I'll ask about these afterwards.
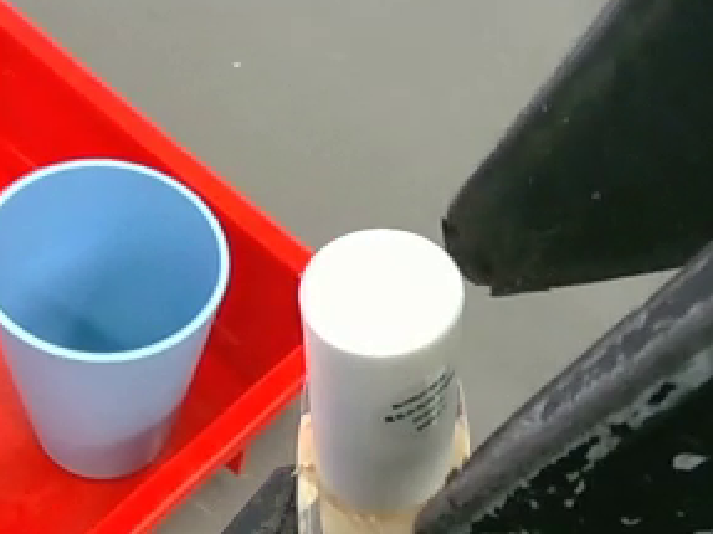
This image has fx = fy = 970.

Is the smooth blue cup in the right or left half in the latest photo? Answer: Left
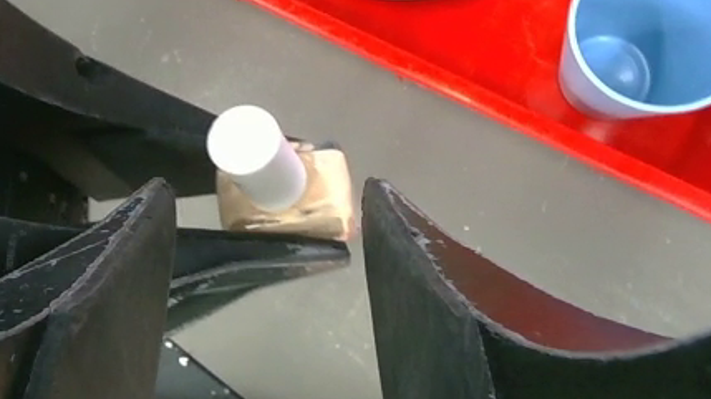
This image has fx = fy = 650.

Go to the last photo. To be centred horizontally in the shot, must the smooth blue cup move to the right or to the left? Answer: Left
